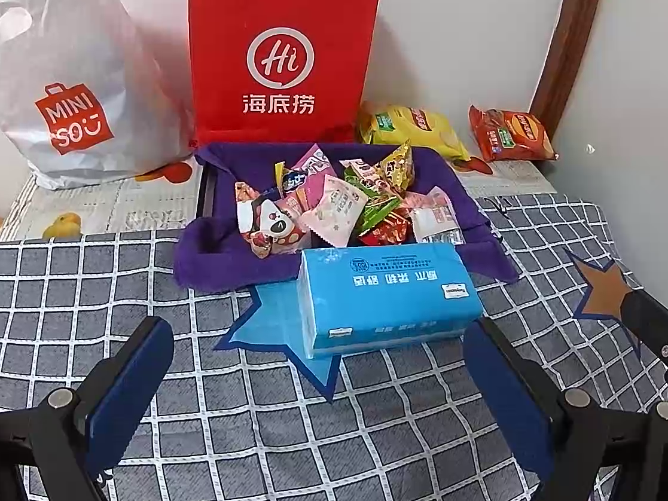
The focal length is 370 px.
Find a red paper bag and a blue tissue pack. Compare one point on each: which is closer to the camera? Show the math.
Red paper bag: at (280, 37), depth ≈ 41.1 cm
Blue tissue pack: at (389, 294), depth ≈ 30.2 cm
Compare the depths: 30.2 < 41.1
Answer: blue tissue pack
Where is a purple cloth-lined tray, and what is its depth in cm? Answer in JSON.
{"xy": [213, 256], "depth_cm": 33.6}
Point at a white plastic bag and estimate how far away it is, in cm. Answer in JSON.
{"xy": [73, 83], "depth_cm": 33.8}
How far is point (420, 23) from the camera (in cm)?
55.7
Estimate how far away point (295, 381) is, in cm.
29.4
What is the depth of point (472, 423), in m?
0.267
